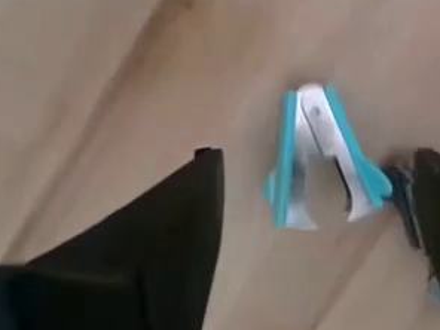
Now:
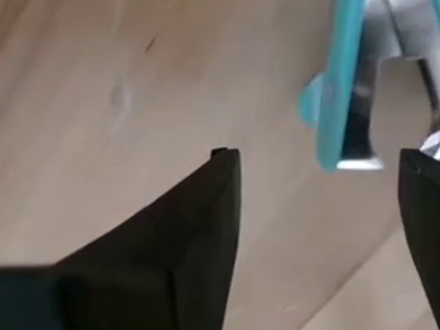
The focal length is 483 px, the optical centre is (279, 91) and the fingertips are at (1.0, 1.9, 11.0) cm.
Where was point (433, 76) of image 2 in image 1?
[342, 169]
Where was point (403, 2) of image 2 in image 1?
[318, 122]
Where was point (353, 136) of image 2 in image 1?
[293, 204]
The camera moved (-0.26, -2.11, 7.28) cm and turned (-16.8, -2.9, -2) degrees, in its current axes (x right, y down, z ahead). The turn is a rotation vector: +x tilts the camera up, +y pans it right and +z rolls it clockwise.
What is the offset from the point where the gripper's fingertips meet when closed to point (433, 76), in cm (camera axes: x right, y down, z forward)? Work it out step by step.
In image 1: (342, 169)
Lens distortion: small
Without the rotation = (342, 169) rotated by (16.8, 2.9, 2) degrees = (367, 29)
Disparity in x = 367 - 433 = -66 px
Pixels from centre = 367 - 279 = 88 px
Depth = (focal length * move right - pixels from centre * move ahead) / disparity = (483 * (-0.26) - 88 * 7.28) / (-66) = (-125.58 - 640.64) / (-66) = -766.22 / (-66) = 11.6 cm
Right of the camera = (x - centre x) * depth / focal length = (433 - 279) * 11.6 / 483 = 3.7 cm
Down from the camera = (y - centre y) * depth / focal length = (76 - 91) * 11.6 / 483 = -0.4 cm
From the fingertips = (right, down, depth) - fingertips = (3.7, -0.4, 11.6) - (1.0, 1.9, 11.0) = (2.7, -2.3, 0.6) cm
Between the fingers? no
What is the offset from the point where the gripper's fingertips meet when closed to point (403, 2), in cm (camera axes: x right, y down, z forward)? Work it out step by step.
In image 1: (318, 122)
Lens distortion: small
Without the rotation = (318, 122) rotated by (16.8, 2.9, 2) degrees = (346, -20)
Disparity in x = 346 - 403 = -57 px
Pixels from centre = 346 - 279 = 67 px
Depth = (focal length * move right - pixels from centre * move ahead) / disparity = (483 * (-0.26) - 67 * 7.28) / (-57) = (-125.58 - 487.76) / (-57) = -613.34 / (-57) = 10.8 cm
Right of the camera = (x - centre x) * depth / focal length = (403 - 279) * 10.8 / 483 = 2.8 cm
Down from the camera = (y - centre y) * depth / focal length = (2 - 91) * 10.8 / 483 = -2.0 cm
From the fingertips = (right, down, depth) - fingertips = (2.8, -2.0, 10.8) - (1.0, 1.9, 11.0) = (1.8, -3.9, -0.2) cm
Between the fingers? no
